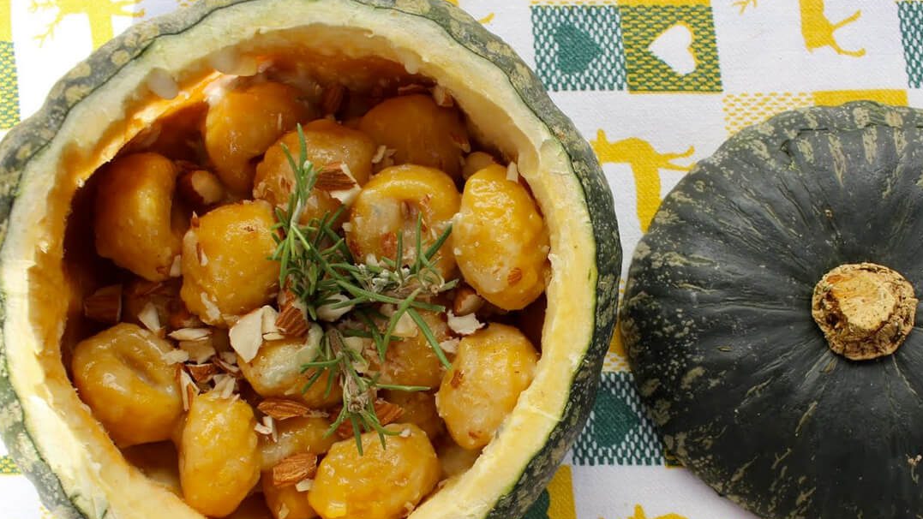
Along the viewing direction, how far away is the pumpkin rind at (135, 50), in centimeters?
About 45.8 cm

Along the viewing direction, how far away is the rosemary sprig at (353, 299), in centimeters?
About 48.0 cm

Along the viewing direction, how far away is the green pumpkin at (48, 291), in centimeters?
About 47.1 cm

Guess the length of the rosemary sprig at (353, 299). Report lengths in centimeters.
About 9.1 cm

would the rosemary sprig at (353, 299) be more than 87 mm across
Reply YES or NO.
NO

